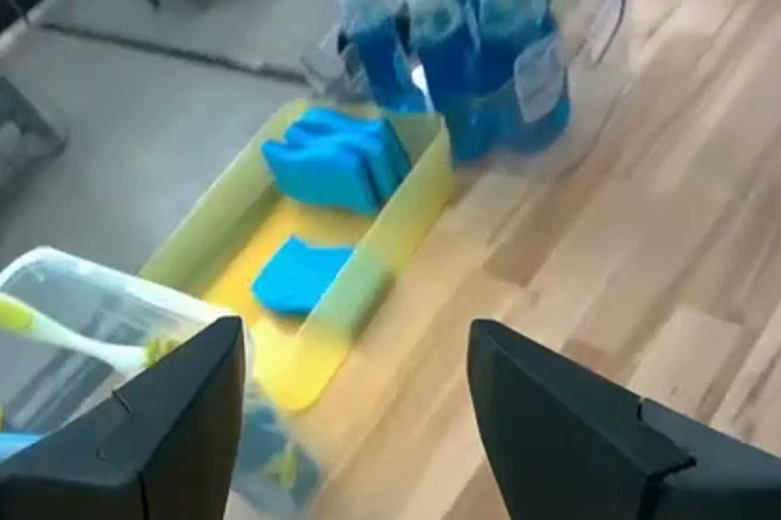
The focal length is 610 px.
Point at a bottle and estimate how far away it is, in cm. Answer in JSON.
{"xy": [370, 27], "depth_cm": 51.1}
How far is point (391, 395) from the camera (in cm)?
41.5
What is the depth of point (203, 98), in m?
2.71
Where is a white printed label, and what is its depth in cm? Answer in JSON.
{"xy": [537, 62], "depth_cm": 45.4}
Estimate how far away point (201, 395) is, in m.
0.08
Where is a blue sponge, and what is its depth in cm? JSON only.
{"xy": [299, 271], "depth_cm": 50.3}
